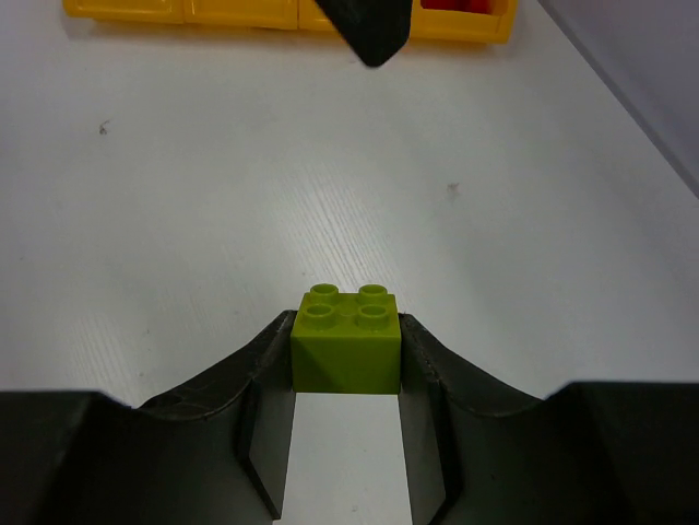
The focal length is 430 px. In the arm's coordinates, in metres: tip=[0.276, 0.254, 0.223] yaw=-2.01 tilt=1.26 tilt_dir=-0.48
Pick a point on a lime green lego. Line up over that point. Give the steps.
Lime green lego: at (345, 334)
Spot straight below the gripper: (345, 321)
Offset right in the picture ≈ -0.003 m
Offset up in the picture ≈ -0.012 m
Picture right, in the arm's axes = (cos(yaw), sin(yaw)) = (cos(-2.01), sin(-2.01)) = (-0.425, -0.905)
Picture up, in the arm's axes = (-sin(yaw), cos(yaw)) = (0.905, -0.425)
Move = offset right × picture right + offset up × picture up = -0.003 × (-0.425, -0.905) + (-0.012) × (0.905, -0.425) = (-0.010, 0.008) m
Goal = tip + move = (0.276, 0.254) + (-0.010, 0.008) = (0.266, 0.262) m
Length of the move = √((-0.010)² + 0.008²) = 0.013 m
Lined up already (within 0.02 m)? 0.013 < 0.02, so yes
